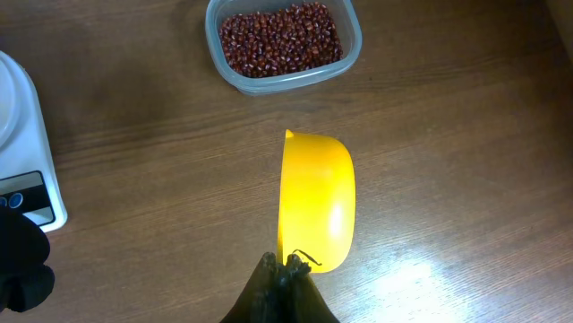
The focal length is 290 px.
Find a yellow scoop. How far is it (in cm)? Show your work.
Position in the image: (317, 212)
Opposite edges: (280, 200), (355, 204)
Apparent size = √((355 − 280)² + (204 − 200)²) = 75 px
Physical size ≈ 2.6 cm
Depth = focal length × physical size ÷ apparent size = 290 × 2.6 ÷ 75 = 10.1 cm
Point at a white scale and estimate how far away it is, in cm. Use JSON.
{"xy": [30, 194], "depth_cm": 29.1}
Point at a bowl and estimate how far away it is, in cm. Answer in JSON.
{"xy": [291, 79], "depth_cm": 29.5}
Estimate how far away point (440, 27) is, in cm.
42.3
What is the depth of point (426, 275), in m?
0.36
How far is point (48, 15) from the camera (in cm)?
34.2
